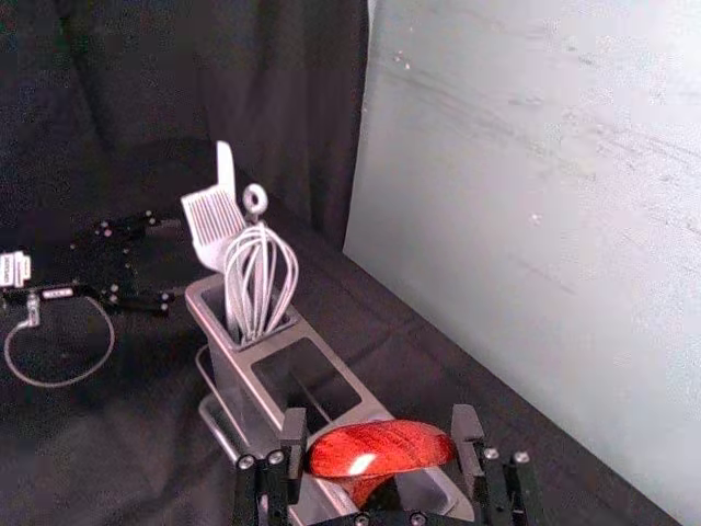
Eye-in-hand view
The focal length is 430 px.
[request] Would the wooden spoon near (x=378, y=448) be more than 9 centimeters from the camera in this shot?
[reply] yes
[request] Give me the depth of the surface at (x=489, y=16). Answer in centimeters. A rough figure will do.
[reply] Its depth is about 64 centimeters.
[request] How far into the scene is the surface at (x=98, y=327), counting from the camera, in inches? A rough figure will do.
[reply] 19 inches, roughly.
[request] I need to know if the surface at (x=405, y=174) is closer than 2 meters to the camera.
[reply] yes
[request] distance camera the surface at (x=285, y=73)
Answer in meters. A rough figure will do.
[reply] Depth: 0.82 meters.
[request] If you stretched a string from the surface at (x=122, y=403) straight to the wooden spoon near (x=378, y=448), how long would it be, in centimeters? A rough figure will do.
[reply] Approximately 35 centimeters.
